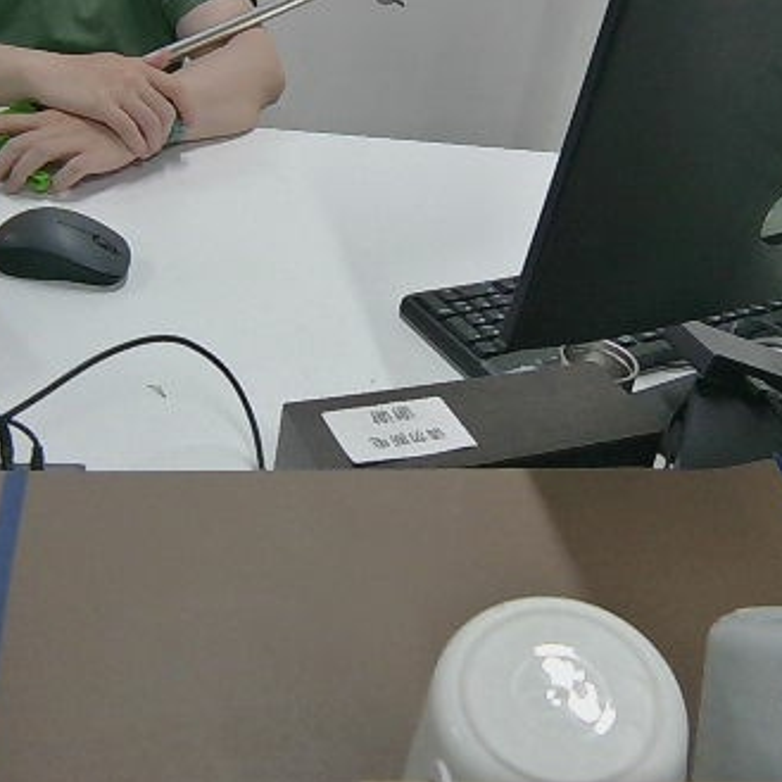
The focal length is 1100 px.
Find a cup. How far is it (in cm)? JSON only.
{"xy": [547, 690], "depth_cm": 24.1}
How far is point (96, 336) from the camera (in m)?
0.786
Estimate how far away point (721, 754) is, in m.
0.266
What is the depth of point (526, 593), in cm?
49.1
